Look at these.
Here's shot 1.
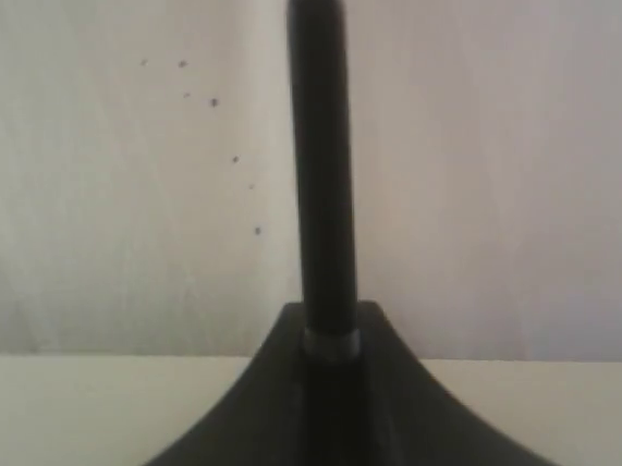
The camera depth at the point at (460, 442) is 6.9 cm.
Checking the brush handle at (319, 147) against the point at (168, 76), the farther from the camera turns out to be the point at (168, 76).
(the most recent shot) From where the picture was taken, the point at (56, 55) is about 76.6 cm away.
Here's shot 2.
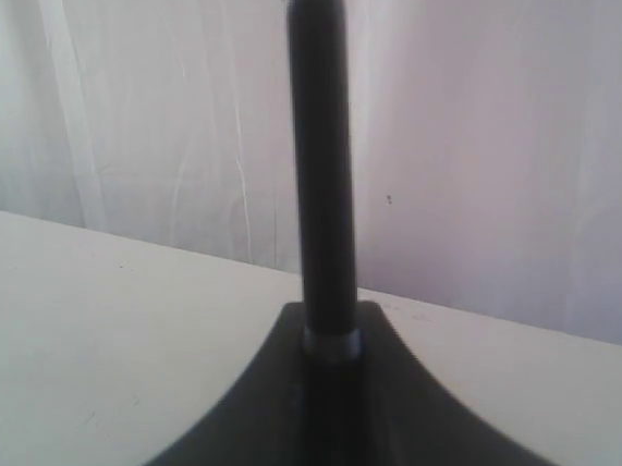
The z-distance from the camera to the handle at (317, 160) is 8.7 cm.
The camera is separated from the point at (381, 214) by 72.4 cm.
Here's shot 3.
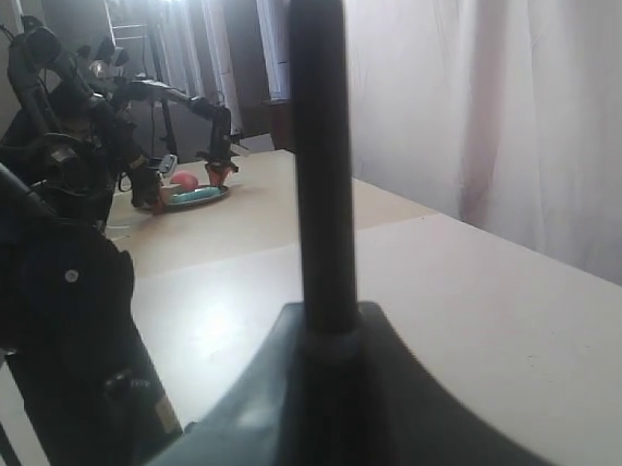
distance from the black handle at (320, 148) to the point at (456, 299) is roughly 66.2 cm
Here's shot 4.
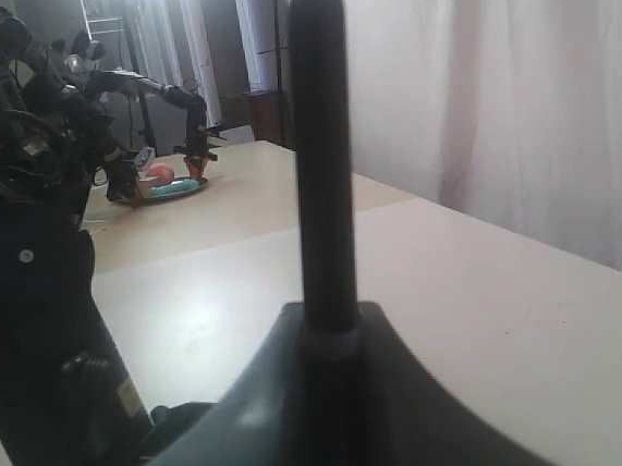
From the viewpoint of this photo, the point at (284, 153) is 203.1 cm away.
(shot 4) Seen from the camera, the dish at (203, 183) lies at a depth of 160.5 cm.
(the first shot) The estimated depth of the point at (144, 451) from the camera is 56.6 cm.
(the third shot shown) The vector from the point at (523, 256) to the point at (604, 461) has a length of 45.2 cm.
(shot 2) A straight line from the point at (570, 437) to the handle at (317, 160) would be 44.5 cm long.
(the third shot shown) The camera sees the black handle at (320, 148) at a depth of 8.5 cm.
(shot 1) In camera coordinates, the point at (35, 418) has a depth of 66.6 cm.
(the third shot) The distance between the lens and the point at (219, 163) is 161.8 cm.
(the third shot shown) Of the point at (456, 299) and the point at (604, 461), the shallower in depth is the point at (604, 461).
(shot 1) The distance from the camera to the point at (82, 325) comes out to 95.0 cm.
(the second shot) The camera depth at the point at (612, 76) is 54.7 cm.
